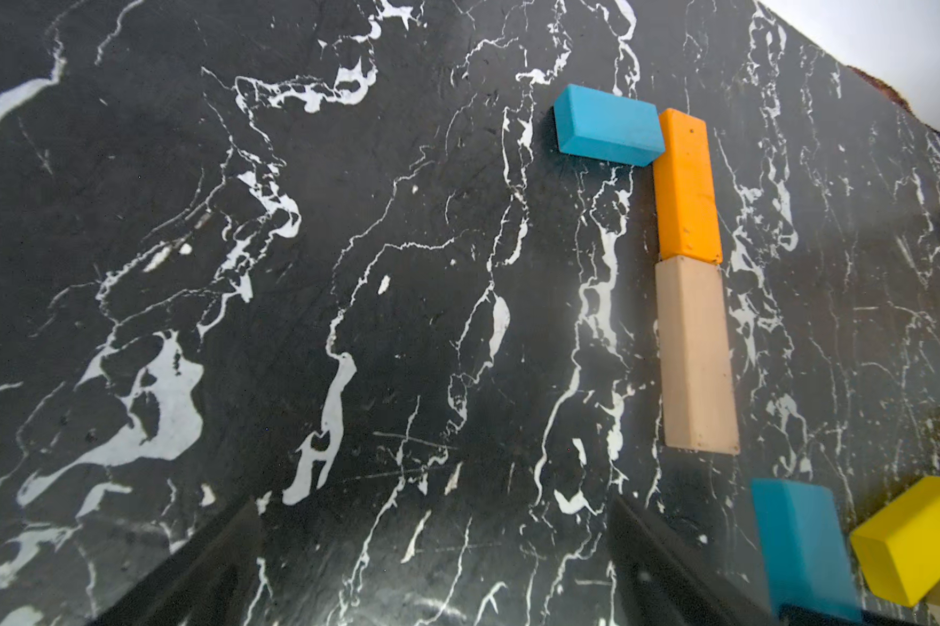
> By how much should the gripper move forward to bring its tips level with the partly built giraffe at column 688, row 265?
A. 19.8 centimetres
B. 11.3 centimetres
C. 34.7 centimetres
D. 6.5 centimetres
B. 11.3 centimetres
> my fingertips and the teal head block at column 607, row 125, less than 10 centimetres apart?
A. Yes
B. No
B. No
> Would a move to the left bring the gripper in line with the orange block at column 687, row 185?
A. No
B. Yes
A. No
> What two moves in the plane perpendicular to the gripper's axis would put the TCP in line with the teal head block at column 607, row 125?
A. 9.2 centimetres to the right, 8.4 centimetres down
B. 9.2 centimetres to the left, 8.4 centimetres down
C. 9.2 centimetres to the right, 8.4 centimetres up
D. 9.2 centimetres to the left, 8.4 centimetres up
C. 9.2 centimetres to the right, 8.4 centimetres up
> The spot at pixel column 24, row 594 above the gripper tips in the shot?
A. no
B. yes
A. no
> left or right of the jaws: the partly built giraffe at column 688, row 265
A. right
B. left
A. right
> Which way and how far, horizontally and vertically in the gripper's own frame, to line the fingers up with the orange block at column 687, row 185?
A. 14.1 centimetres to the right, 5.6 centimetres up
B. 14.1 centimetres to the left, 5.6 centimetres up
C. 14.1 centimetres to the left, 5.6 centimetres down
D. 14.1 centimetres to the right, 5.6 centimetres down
A. 14.1 centimetres to the right, 5.6 centimetres up
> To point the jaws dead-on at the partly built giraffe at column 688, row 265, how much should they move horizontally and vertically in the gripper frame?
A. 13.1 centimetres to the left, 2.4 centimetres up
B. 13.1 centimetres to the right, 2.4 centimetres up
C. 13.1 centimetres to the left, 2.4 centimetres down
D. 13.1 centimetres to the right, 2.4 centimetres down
B. 13.1 centimetres to the right, 2.4 centimetres up
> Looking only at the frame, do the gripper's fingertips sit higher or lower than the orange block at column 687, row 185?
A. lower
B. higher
A. lower
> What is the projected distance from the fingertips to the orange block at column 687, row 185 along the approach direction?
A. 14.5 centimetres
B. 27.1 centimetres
A. 14.5 centimetres
